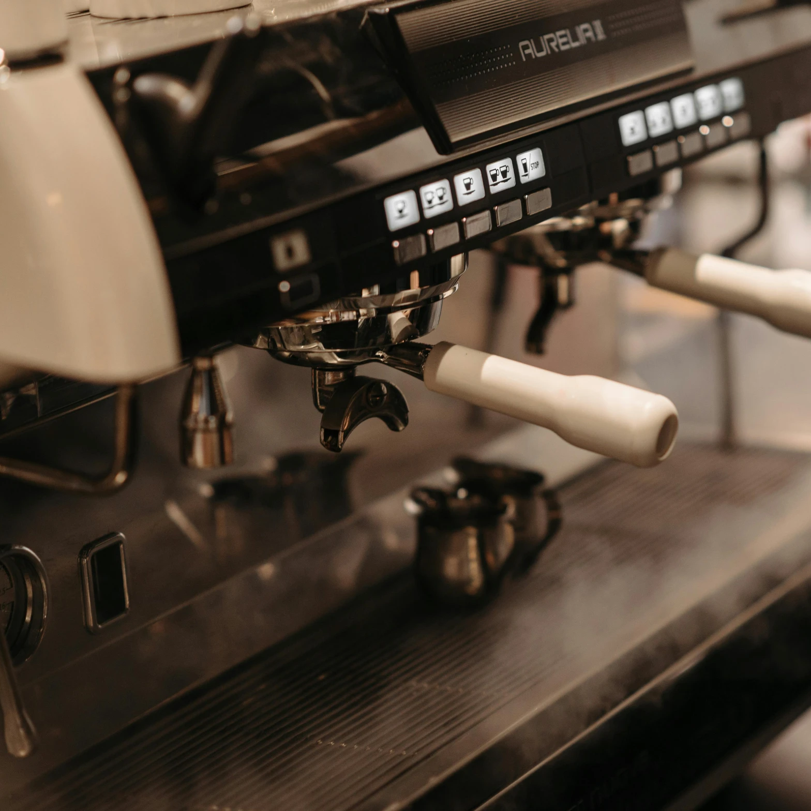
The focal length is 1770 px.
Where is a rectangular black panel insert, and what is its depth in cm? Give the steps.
Pixel: (104, 582)
Edge pixels: (96, 633), (106, 536)
Size in the image = √((106 − 96)² + (633 − 536)²) = 98 px
True size ≈ 5.8 cm
Depth = focal length × true size ÷ size in the image = 1770 × 5.8 ÷ 98 = 104.8 cm
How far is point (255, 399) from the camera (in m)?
1.169
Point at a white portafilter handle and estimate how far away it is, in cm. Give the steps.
Pixel: (559, 403)
Edge pixels: (426, 362), (674, 437)
Size in the image = √((674 − 426)² + (437 − 362)²) = 259 px
True size ≈ 13.1 cm
Depth = focal length × true size ÷ size in the image = 1770 × 13.1 ÷ 259 = 89.5 cm
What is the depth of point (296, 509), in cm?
118.8
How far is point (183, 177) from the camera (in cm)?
76.0
